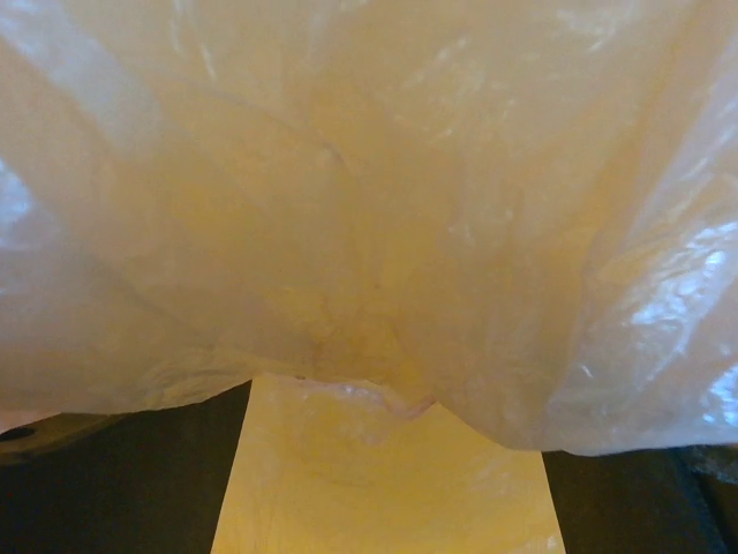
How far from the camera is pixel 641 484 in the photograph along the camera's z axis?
0.077 m

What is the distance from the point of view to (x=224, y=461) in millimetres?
126

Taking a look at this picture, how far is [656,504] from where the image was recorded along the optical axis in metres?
0.072

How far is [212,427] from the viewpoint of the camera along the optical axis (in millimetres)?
117

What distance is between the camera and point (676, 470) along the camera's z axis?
0.222 ft

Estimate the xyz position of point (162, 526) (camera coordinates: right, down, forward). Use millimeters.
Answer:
(-38, 46, 92)

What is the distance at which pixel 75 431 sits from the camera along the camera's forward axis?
0.253 ft

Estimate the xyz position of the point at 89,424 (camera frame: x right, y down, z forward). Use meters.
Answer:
(-0.045, 0.024, 0.082)

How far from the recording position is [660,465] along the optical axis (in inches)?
2.84

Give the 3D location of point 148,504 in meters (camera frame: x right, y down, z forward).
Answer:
(-0.039, 0.040, 0.088)

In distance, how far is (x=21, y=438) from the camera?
7.5cm

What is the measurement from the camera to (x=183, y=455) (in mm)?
102
